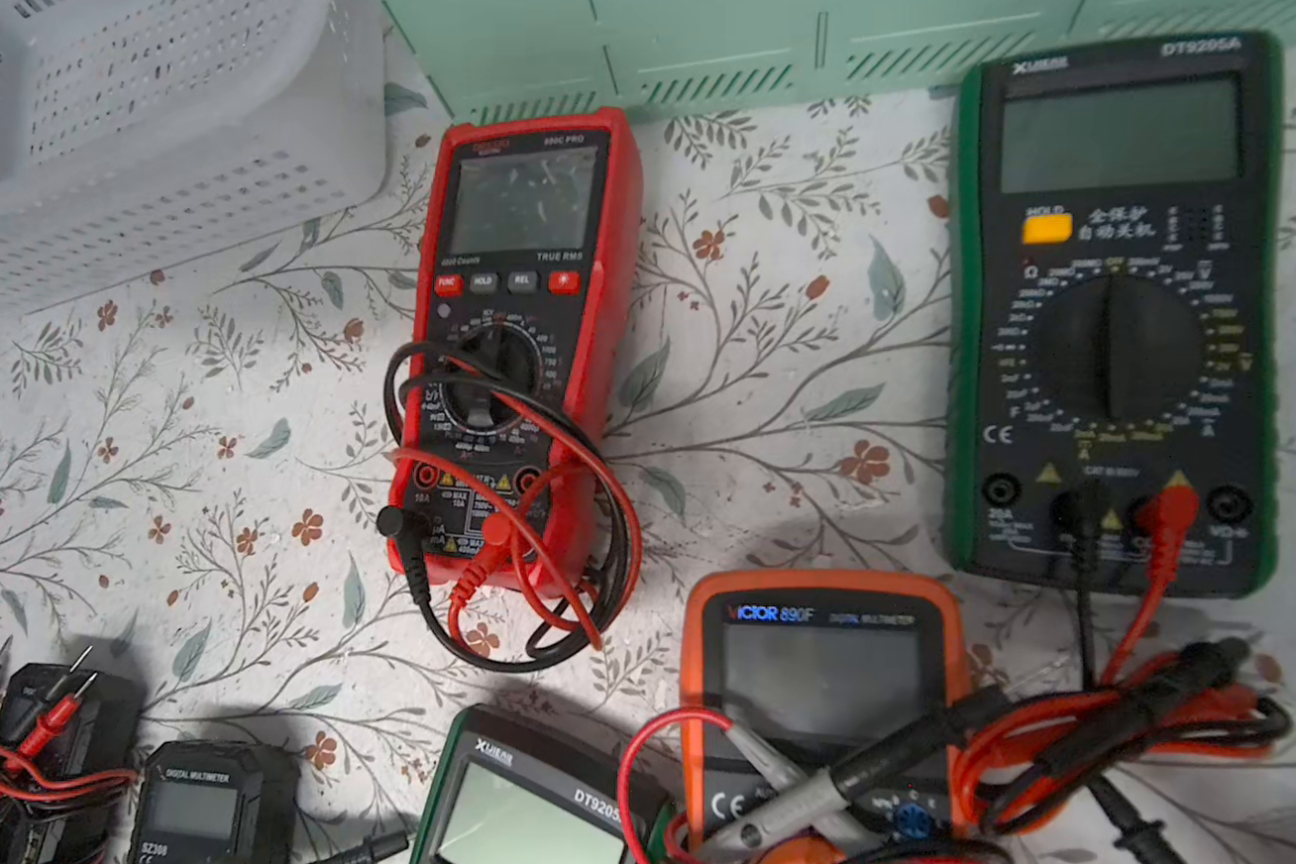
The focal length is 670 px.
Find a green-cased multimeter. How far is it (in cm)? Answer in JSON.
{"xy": [1114, 144], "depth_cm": 22.4}
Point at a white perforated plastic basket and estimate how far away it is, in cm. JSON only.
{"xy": [37, 119], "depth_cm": 45.6}
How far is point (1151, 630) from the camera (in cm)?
21.8
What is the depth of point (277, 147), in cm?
27.8
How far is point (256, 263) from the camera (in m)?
0.372
